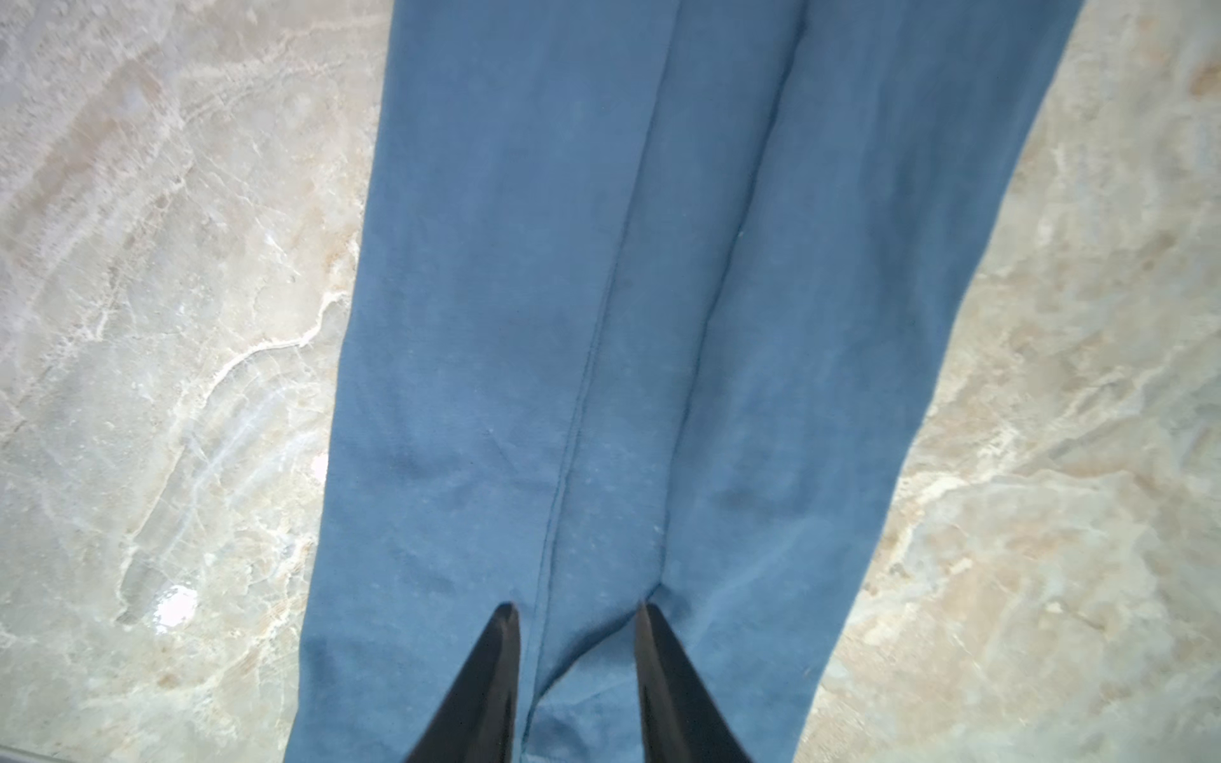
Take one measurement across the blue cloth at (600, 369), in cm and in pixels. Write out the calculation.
Real size ≈ 24.7 cm
Edges: (346, 334), (922, 415)
Apparent size = √((922 - 346)² + (415 - 334)²) = 582 px
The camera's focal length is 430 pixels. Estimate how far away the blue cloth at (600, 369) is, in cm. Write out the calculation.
Distance from the camera = focal length · real size / apparent size = 430 · 24.7 / 582 = 18.2 cm
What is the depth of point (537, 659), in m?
0.196
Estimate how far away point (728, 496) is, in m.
0.188
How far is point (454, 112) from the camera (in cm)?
16.2
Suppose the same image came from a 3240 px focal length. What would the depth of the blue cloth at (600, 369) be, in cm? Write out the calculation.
Distance from the camera = focal length · real size / apparent size = 3240 · 24.7 / 582 = 137.5 cm
